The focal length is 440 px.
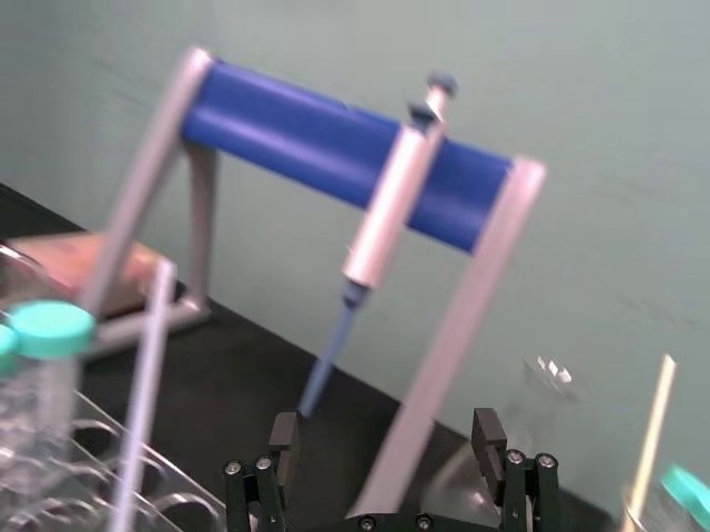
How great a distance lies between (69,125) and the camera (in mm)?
1003

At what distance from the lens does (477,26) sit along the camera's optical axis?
616 mm

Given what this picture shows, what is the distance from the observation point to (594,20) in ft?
1.832

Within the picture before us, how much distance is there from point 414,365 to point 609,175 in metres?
0.407

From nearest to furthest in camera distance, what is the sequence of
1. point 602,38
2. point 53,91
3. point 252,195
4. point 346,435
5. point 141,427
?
point 141,427 < point 346,435 < point 602,38 < point 252,195 < point 53,91

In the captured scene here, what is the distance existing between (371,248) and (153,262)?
1.020ft

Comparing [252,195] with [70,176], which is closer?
[252,195]

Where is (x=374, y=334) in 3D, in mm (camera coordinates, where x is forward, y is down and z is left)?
(762, 106, -26)

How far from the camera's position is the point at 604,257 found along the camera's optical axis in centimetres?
58.9

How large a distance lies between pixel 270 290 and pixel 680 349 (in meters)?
0.658

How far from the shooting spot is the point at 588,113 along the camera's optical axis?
22.61 inches

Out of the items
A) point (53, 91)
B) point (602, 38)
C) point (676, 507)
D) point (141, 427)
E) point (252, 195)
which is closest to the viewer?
point (141, 427)

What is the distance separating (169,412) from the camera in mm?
353

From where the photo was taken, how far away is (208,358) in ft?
1.426

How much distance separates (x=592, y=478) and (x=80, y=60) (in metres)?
1.269

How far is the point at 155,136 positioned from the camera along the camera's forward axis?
35.2 cm

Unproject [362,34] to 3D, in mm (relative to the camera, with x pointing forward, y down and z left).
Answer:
(686, -377, -4)

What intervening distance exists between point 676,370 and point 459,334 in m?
0.472

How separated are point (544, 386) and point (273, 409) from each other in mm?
236

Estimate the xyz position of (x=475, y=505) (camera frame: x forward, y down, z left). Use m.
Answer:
(0.289, 0.155, -0.077)

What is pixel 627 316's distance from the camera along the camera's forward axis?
0.589 metres

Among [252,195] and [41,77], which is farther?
[41,77]

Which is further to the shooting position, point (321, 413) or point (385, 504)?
point (321, 413)
